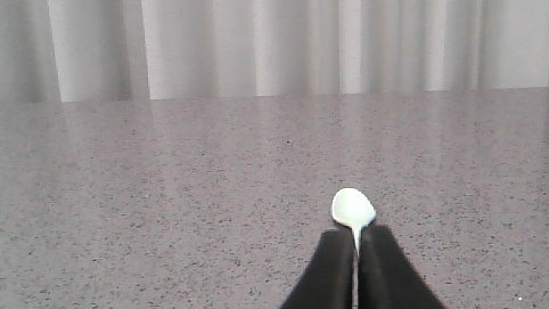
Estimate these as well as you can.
| end effector approach distance the spoon | 26 cm |
